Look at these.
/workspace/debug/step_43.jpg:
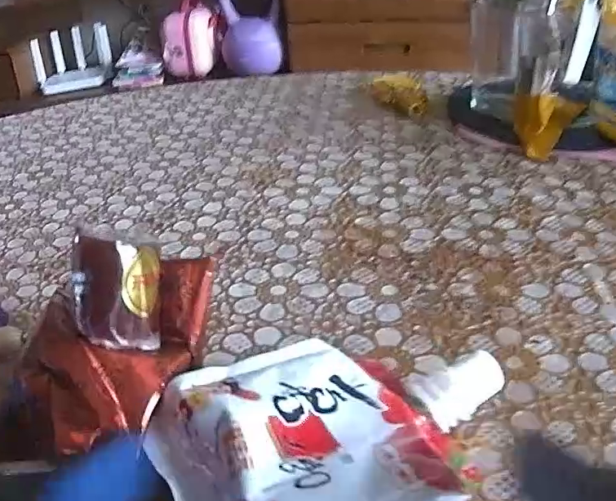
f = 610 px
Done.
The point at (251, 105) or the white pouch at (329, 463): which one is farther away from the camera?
The point at (251, 105)

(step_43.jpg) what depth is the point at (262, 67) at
Approximately 60.5 inches

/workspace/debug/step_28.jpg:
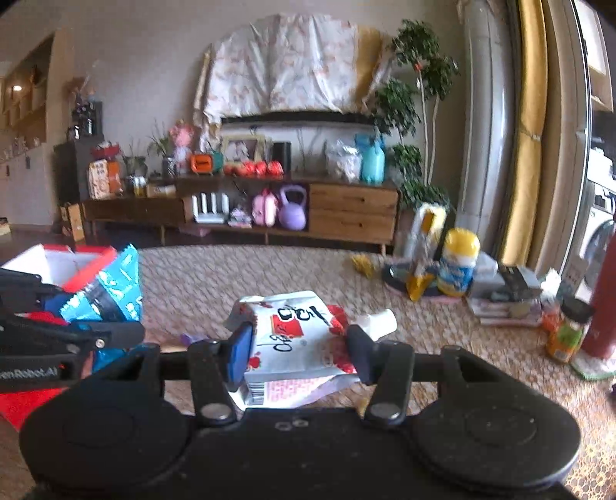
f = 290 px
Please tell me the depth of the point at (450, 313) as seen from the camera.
Approximately 16.1 inches

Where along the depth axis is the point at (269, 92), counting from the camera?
Approximately 61.6 inches

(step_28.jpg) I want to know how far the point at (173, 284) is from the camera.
Approximately 18.5 inches

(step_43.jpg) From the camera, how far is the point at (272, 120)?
Approximately 17.1 inches

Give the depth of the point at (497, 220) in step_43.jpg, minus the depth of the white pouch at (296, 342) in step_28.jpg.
6.6 inches

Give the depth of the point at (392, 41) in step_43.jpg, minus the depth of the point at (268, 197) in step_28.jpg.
-9.5 inches

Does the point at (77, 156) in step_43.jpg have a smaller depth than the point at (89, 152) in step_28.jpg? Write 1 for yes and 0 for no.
1

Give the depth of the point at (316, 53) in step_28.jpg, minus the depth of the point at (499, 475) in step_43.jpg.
47.7 inches

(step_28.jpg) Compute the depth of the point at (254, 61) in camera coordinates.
Approximately 59.6 inches

